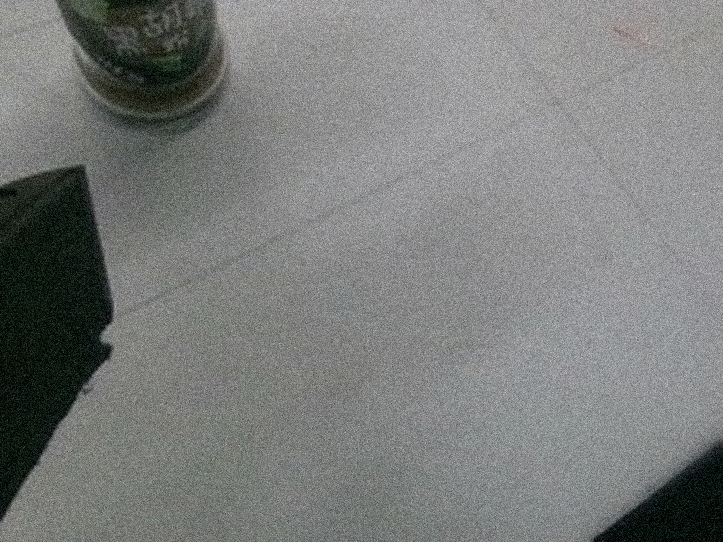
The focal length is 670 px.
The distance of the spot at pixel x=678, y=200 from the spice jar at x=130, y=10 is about 16.2cm.
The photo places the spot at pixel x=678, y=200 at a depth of 20.0cm.
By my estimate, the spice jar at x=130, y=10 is 14.8cm from the camera.
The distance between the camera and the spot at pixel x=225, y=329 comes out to 17.1cm.
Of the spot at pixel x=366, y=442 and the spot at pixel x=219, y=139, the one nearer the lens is the spot at pixel x=366, y=442.
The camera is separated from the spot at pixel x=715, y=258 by 19.4cm.
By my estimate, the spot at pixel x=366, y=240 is 18.4cm from the camera.
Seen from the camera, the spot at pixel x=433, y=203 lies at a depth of 19.0cm.
